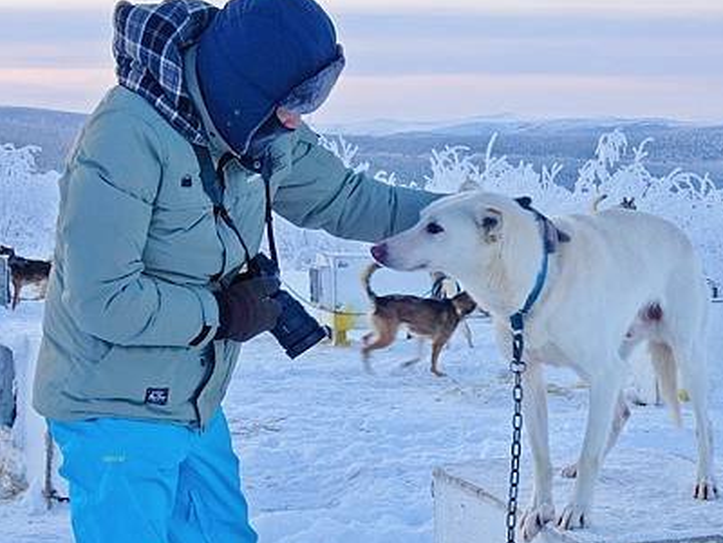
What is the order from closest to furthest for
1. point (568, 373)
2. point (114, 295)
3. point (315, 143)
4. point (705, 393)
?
1. point (114, 295)
2. point (315, 143)
3. point (705, 393)
4. point (568, 373)

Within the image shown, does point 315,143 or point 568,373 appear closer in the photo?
point 315,143

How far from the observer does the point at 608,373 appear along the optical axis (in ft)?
11.9

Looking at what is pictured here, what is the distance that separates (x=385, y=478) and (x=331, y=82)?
5.15m

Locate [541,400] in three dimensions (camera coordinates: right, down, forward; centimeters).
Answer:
(47, 33, 377)

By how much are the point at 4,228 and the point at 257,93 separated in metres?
40.4

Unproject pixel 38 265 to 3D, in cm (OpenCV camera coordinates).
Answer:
(-407, -8, 1849)

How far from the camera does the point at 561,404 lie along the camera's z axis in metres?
10.4

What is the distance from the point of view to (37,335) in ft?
24.9

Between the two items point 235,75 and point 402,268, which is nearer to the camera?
point 235,75

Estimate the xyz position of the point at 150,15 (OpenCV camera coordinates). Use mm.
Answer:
(-418, -507, 2901)

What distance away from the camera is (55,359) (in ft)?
9.94

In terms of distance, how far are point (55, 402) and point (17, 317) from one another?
14.4 metres

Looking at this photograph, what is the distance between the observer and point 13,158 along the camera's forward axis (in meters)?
43.2

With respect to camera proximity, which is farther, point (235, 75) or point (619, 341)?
point (619, 341)

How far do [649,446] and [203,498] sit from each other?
5.84 meters

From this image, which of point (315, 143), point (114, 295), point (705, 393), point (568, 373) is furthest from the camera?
point (568, 373)

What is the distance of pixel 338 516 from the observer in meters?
6.51

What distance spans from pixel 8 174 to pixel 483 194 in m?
40.5

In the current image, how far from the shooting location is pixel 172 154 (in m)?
2.87

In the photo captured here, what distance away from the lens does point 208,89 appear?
9.42ft

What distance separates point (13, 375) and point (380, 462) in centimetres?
214

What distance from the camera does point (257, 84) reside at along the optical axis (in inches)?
111
